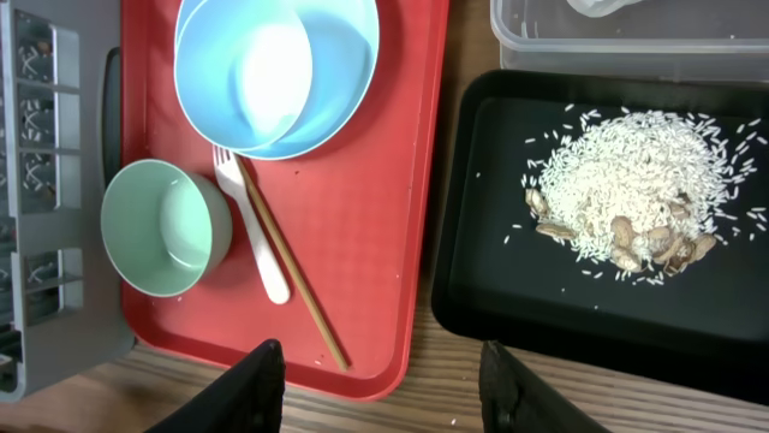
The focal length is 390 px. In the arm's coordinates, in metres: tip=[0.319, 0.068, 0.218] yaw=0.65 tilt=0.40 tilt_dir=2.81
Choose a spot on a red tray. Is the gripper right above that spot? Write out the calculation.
Red tray: at (397, 181)
Going straight down, the gripper lands at: (445, 236)
Offset right in the picture ≈ -0.041 m
Offset up in the picture ≈ 0.041 m
Picture right, in the arm's axes = (cos(yaw), sin(yaw)) = (cos(0.65), sin(0.65)) = (0.796, 0.605)
Picture up, in the arm's axes = (-sin(yaw), cos(yaw)) = (-0.605, 0.796)
Move = offset right × picture right + offset up × picture up = -0.041 × (0.796, 0.605) + 0.041 × (-0.605, 0.796) = (-0.057, 0.008) m
New position = tip + move = (0.319, 0.068) + (-0.057, 0.008) = (0.262, 0.076) m
Distance to move = √((-0.057)² + 0.008²) = 0.058 m
Lined up (within 0.02 m)? 0.058 ≥ 0.02, so no
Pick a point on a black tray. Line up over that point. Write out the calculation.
Black tray: at (481, 241)
Going straight down, the gripper lands at: (445, 236)
Offset right in the picture ≈ 0.026 m
Offset up in the picture ≈ -0.005 m
Picture right, in the arm's axes = (cos(yaw), sin(yaw)) = (cos(0.65), sin(0.65)) = (0.796, 0.605)
Picture up, in the arm's axes = (-sin(yaw), cos(yaw)) = (-0.605, 0.796)
Move = offset right × picture right + offset up × picture up = 0.026 × (0.796, 0.605) + (-0.005) × (-0.605, 0.796) = (0.024, 0.012) m
New position = tip + move = (0.319, 0.068) + (0.024, 0.012) = (0.343, 0.080) m
Distance to move = √(0.024² + 0.012²) = 0.027 m
Already lined up (within 0.02 m)? 0.027 ≥ 0.02, so no
